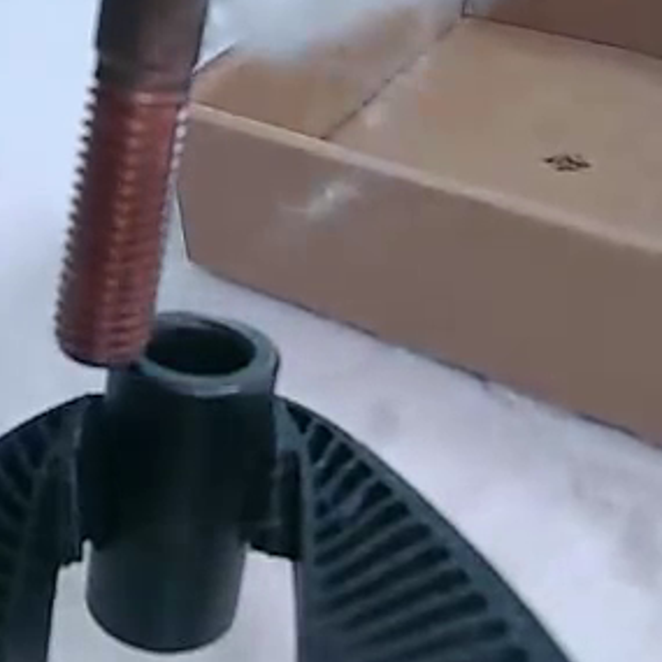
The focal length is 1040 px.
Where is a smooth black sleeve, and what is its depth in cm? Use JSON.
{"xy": [177, 509], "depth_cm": 11.6}
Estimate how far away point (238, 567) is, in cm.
12.5
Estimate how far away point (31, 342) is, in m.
0.220
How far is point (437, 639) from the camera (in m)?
0.088
